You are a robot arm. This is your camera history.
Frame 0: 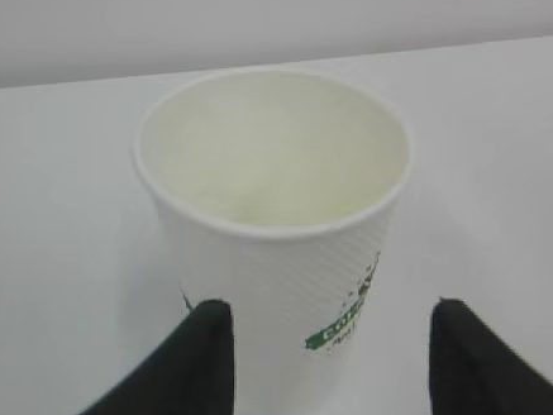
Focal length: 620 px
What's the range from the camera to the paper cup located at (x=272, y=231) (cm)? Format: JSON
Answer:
{"answer_cm": 15.5}
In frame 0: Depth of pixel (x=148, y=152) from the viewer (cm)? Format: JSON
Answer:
{"answer_cm": 18.7}
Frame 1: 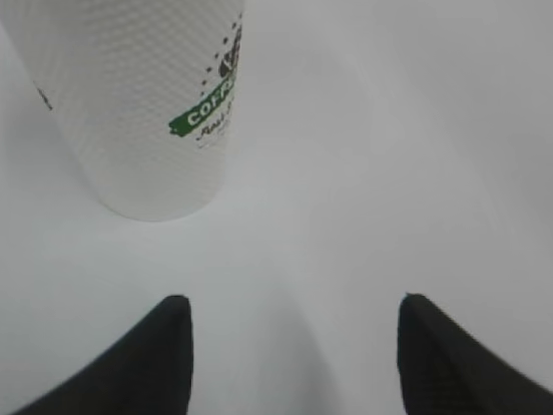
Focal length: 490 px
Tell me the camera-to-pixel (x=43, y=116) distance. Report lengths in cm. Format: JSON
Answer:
{"answer_cm": 23.7}
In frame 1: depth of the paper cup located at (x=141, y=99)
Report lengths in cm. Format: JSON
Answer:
{"answer_cm": 14.1}
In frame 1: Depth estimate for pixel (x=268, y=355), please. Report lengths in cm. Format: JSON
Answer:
{"answer_cm": 17.2}
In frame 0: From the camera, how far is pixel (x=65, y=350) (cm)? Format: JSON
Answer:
{"answer_cm": 26.9}
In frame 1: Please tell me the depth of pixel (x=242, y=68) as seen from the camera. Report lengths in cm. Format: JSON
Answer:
{"answer_cm": 26.6}
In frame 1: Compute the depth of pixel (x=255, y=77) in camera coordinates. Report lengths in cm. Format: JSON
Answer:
{"answer_cm": 26.2}
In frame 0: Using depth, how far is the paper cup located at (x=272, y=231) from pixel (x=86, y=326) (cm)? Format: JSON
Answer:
{"answer_cm": 15.4}
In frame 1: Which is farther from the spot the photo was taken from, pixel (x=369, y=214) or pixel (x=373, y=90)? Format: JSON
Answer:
{"answer": "pixel (x=373, y=90)"}
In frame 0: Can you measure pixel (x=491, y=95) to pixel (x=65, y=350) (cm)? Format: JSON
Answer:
{"answer_cm": 31.3}
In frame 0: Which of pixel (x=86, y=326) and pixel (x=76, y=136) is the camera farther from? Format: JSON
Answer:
{"answer": "pixel (x=76, y=136)"}
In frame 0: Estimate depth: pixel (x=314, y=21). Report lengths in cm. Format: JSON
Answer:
{"answer_cm": 46.6}
